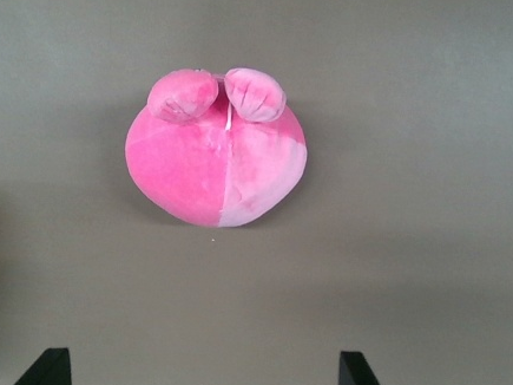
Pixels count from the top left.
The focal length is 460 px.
Operator: How far ahead along the tool axis is the toy at x=217, y=160 from the TCP?
A) 16 centimetres
B) 25 centimetres
Robot: B
Operator: in gripper-cam coordinates, is the toy at x=217, y=160 an up move or a down move?
A) up
B) down
Robot: A
